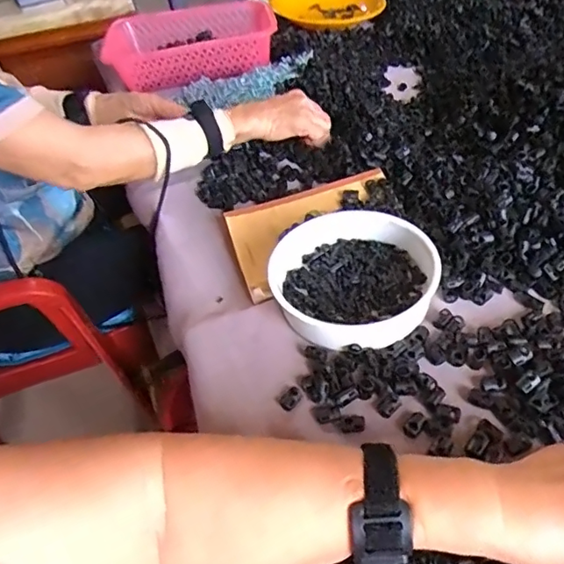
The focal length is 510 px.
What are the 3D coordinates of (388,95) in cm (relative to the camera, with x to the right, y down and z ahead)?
(17.4, -30.4, 80.6)

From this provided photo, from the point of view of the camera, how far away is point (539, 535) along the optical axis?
29.8cm

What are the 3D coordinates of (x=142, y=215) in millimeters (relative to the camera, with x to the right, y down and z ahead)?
(-196, -97, 747)

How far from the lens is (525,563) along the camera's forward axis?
0.998 feet

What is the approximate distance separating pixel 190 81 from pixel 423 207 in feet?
1.761

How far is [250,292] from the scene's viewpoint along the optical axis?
0.550 meters

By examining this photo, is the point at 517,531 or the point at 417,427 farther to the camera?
the point at 417,427

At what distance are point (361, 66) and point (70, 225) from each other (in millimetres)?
544

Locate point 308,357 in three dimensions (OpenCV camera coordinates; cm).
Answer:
(2.6, 6.9, 47.7)

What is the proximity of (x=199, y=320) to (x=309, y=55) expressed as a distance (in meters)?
0.541

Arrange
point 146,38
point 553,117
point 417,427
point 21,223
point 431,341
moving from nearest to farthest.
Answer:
point 417,427
point 431,341
point 553,117
point 21,223
point 146,38

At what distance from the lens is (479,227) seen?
1.742ft

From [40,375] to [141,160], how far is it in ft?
1.298

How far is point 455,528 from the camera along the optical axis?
1.003 feet

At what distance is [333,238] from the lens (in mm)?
566

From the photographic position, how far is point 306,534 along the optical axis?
0.318 metres

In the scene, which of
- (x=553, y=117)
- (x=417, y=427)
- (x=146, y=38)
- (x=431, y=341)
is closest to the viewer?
(x=417, y=427)

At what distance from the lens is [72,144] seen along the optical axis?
1.807 ft

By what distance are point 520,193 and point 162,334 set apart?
1.919ft

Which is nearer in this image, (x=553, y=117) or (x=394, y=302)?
(x=394, y=302)

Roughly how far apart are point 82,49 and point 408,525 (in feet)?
5.291

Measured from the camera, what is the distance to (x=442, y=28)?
906 millimetres
